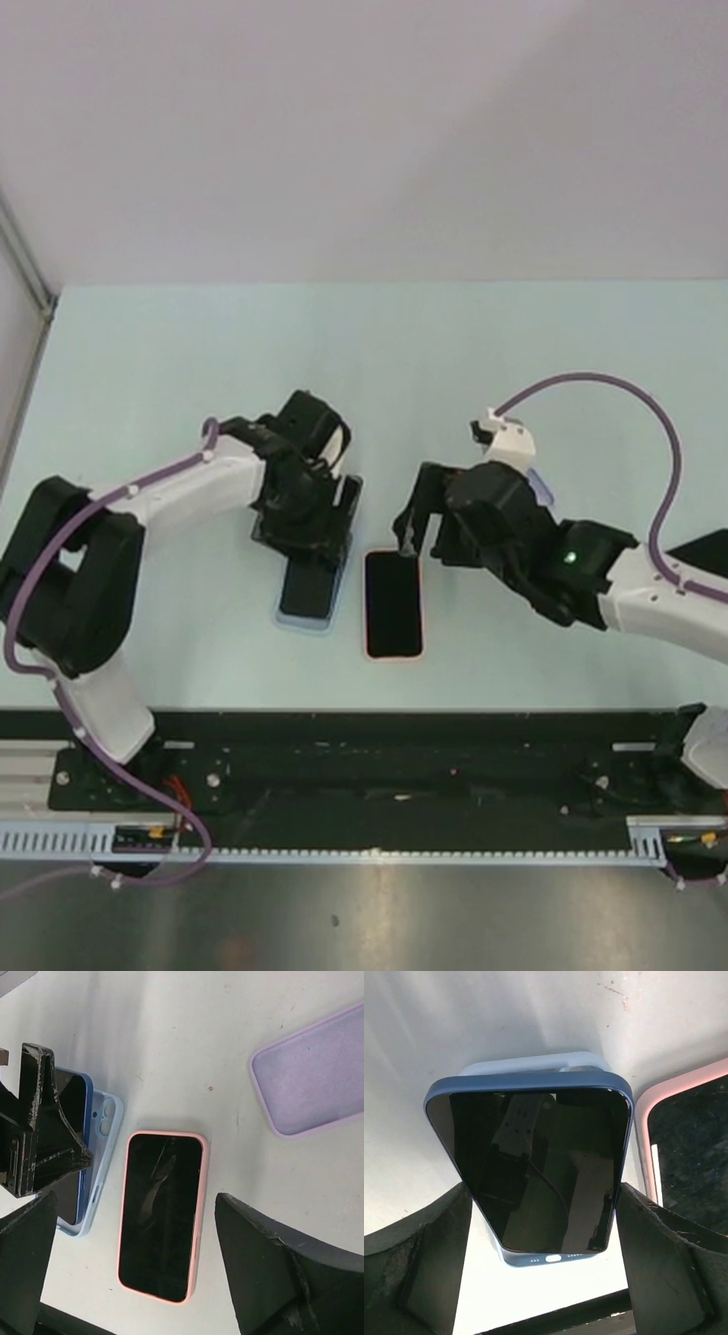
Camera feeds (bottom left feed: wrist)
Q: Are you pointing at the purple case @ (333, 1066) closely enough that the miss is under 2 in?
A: No
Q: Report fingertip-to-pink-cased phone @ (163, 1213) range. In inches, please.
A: 5.4
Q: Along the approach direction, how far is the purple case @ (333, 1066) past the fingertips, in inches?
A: 4.7
